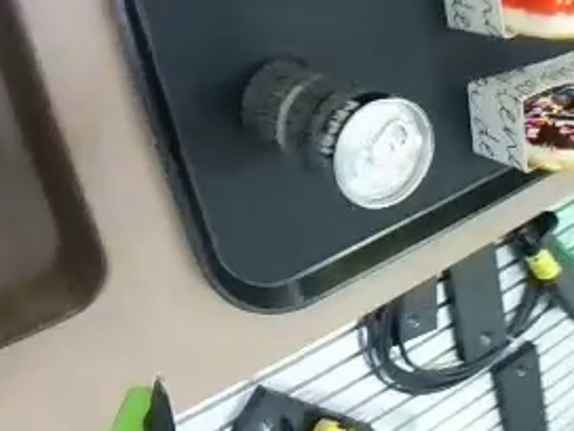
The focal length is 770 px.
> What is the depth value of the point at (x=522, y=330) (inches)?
Roughly 32.6 in from the viewpoint.
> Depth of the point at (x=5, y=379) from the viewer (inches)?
The camera is 16.4 in from the point at (x=5, y=379).
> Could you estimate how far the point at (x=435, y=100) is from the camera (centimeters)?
48.7 cm from the camera.
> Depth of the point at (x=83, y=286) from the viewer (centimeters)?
Maybe 40.1 cm.
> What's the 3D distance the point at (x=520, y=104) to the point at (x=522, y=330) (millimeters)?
Estimated: 442 mm.
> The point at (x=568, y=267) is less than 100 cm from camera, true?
Yes.
